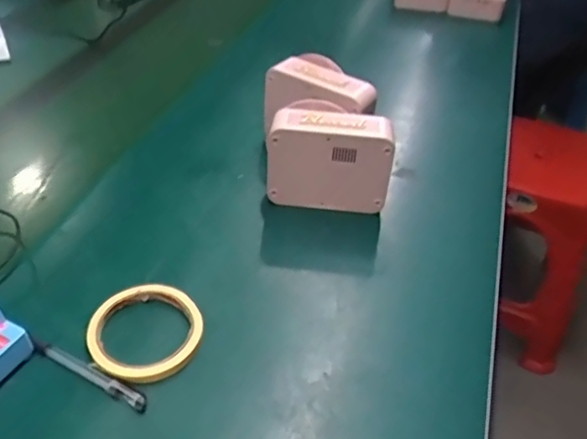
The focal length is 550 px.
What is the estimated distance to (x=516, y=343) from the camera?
1.296 metres

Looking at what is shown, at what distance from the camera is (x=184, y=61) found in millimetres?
929

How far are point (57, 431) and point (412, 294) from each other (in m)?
0.322

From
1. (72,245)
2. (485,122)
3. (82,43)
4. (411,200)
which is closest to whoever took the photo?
(72,245)

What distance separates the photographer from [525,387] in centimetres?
133.7

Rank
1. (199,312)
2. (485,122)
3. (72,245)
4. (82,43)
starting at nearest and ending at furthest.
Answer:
(199,312) < (72,245) < (82,43) < (485,122)

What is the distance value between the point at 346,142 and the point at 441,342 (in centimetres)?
21.0

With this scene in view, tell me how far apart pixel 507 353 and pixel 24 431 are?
3.789 feet

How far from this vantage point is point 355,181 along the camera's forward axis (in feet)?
1.888

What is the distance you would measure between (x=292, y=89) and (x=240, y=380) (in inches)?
13.59

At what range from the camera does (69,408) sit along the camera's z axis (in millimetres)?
421

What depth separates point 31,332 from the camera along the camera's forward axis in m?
0.461

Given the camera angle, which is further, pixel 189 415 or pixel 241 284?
pixel 241 284

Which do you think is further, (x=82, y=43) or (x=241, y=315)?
(x=82, y=43)

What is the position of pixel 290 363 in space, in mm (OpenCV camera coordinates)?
(-2, 120, 460)

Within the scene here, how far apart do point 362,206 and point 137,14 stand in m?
0.638

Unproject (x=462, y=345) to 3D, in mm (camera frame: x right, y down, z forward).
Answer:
(154, 115, 505)

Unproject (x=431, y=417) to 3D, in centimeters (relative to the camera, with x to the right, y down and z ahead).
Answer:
(10.7, 15.5, 43.2)

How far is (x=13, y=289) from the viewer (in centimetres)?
49.3

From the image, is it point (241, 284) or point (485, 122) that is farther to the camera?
point (485, 122)

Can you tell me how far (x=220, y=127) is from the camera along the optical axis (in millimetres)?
843

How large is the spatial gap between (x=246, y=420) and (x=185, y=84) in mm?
621

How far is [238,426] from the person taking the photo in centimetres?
42.0
